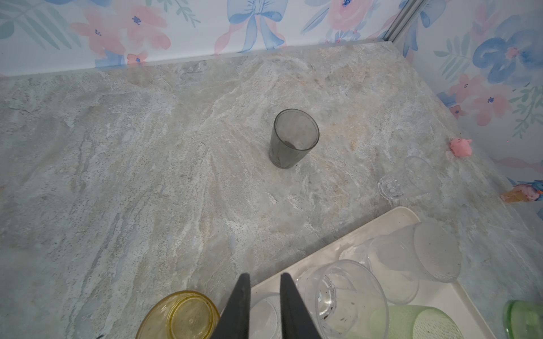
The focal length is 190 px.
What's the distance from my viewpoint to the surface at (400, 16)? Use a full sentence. The estimated depth of the surface at (400, 16) from the camera is 610 mm.
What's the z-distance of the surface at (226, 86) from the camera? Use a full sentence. The estimated depth of the surface at (226, 86) from the camera is 403 mm.
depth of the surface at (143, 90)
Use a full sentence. Along the camera's viewing axis, the surface at (143, 90) is 357 mm out.
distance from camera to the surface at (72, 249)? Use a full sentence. The camera sees the surface at (72, 249) at a depth of 243 mm.
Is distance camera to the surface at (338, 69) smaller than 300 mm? No
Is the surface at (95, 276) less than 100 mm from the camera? No
